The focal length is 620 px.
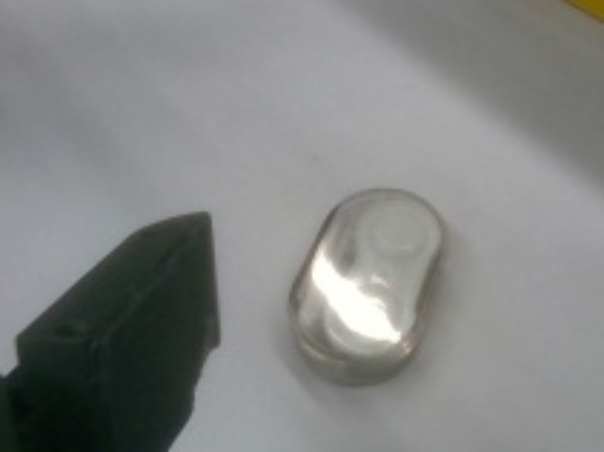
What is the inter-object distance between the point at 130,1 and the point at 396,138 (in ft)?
0.525

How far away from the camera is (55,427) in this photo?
6.9cm

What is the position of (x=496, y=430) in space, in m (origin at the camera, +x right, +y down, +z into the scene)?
(0.056, 0.058, 0.173)

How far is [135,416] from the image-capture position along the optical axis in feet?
0.240

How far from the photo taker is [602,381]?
6.95 inches

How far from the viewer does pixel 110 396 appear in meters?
0.069

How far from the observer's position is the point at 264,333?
20.0 cm

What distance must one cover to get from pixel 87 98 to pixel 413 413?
0.620 feet

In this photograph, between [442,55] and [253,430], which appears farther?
[442,55]

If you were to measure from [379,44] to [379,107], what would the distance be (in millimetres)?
41

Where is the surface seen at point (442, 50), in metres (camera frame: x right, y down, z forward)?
(0.064, -0.079, 0.273)

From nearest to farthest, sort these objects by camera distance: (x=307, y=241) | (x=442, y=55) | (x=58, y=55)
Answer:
(x=307, y=241) → (x=442, y=55) → (x=58, y=55)

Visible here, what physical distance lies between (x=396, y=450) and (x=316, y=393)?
0.029m

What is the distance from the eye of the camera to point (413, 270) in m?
0.186

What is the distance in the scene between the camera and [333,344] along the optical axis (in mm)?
176

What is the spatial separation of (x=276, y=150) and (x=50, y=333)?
183mm

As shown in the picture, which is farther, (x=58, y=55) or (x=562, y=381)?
(x=58, y=55)

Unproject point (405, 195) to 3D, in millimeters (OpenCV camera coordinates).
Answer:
(34, -10, 203)

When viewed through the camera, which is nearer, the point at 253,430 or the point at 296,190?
the point at 253,430

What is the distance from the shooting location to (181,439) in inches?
7.25

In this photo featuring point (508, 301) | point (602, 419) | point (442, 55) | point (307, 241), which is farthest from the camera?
point (442, 55)

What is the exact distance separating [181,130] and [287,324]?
100 mm

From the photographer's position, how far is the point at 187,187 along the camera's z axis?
0.788ft
